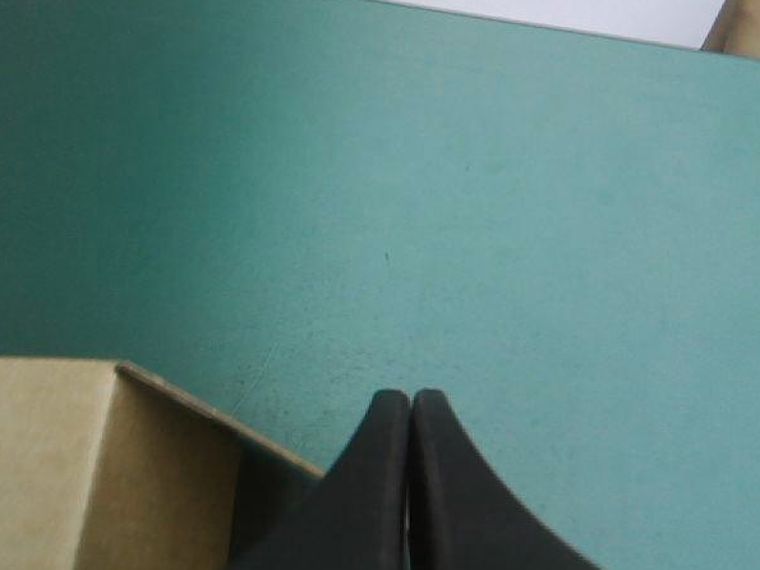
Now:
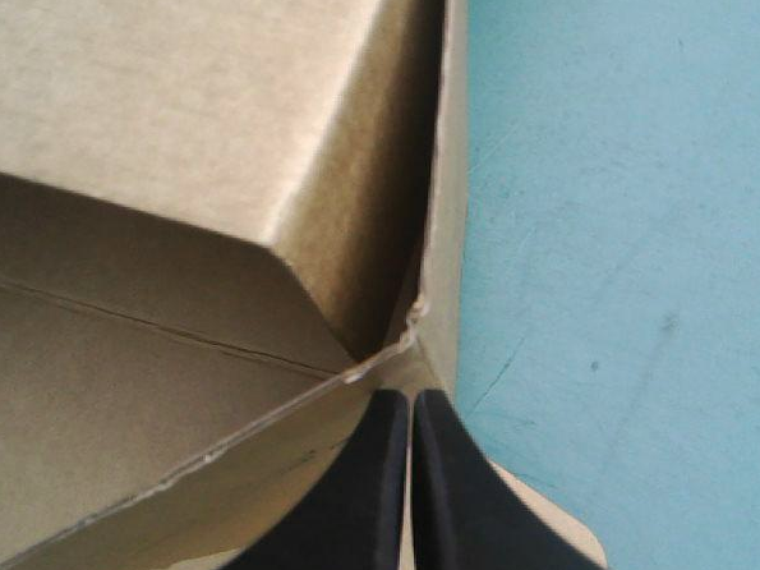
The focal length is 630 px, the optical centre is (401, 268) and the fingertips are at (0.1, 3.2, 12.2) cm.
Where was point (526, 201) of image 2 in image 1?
[291, 418]
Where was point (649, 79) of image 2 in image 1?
[368, 291]
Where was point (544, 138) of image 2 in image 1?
[296, 359]
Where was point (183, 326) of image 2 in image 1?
out of view
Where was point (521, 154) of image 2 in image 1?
[280, 377]
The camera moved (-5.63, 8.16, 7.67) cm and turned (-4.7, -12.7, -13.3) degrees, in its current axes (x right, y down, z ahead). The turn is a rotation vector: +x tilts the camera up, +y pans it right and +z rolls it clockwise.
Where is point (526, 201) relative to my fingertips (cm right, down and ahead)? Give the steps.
In image 1: (291, 418)
Lens distortion: small
Corrected for the turn = (291, 418) rotated by (4.7, 12.7, 13.3) degrees = (407, 350)
Parallax in y = 350 - 201 = 149 px
Pixels from centre = 350 - 268 = 82 px
Depth = (focal length * move down - pixels from centre * move ahead) / parallax = (630 * 8.16 - 82 * 7.67) / 149 = (5140.8 - 628.94) / 149 = 4511.86 / 149 = 30.3 cm
Right of the camera = (x - centre x) * depth / focal length = (526 - 401) * 30.3 / 630 = 6.0 cm
Down from the camera = (y - centre y) * depth / focal length = (201 - 268) * 30.3 / 630 = -3.2 cm
Offset = (right, down, depth) - fingertips = (6.0, -3.2, 30.3) - (0.1, 3.2, 12.2) = (5.9, -6.4, 18.1) cm
If I closed now, would that point be between the fingertips? no
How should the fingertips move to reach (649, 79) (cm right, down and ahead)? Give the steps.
In image 1: (368, 291)
Lens distortion: small
Corrected for the turn = (368, 291) rotated by (4.7, 12.7, 13.3) degrees = (509, 248)
Parallax in y = 248 - 79 = 169 px
Pixels from centre = 248 - 268 = -20 px
Depth = (focal length * move down - pixels from centre * move ahead) / parallax = (630 * 8.16 - (-20) * 7.67) / 169 = (5140.8 - (-153.4)) / 169 = 5294.2 / 169 = 31.3 cm
Right of the camera: about 12.2 cm
Down from the camera: about -9.3 cm
Offset = (right, down, depth) - fingertips = (12.2, -9.3, 31.3) - (0.1, 3.2, 12.2) = (12.1, -12.5, 19.1) cm
If I closed now, would that point be between the fingertips? no
